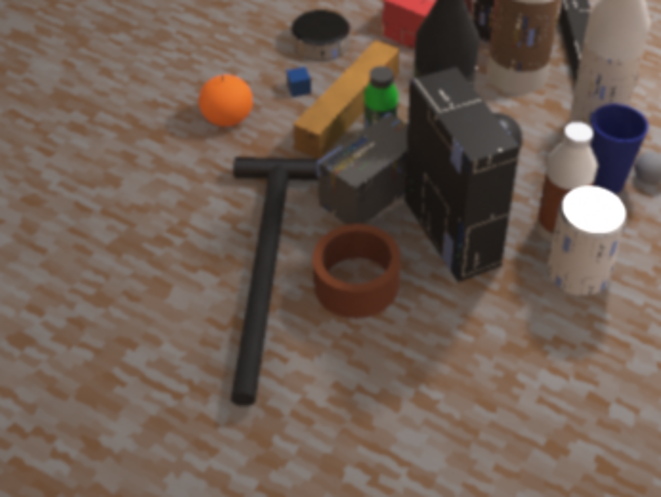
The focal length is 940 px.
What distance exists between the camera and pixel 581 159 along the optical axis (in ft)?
3.363

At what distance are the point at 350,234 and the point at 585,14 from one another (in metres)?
0.554

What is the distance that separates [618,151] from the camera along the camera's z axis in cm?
109.9

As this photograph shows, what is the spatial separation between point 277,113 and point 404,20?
0.237 meters

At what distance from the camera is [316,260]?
3.449 ft

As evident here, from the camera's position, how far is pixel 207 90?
1.230 metres

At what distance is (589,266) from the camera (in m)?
1.021

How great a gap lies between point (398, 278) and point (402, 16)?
46.6 centimetres

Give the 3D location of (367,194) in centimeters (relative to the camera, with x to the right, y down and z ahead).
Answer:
(4.3, -6.4, 111.2)

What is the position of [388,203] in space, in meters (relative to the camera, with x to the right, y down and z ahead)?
(0.071, -0.055, 1.162)

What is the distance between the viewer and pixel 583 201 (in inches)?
39.84

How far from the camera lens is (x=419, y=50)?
1081mm

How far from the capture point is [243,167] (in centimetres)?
118.5

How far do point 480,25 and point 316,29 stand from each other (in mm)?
243
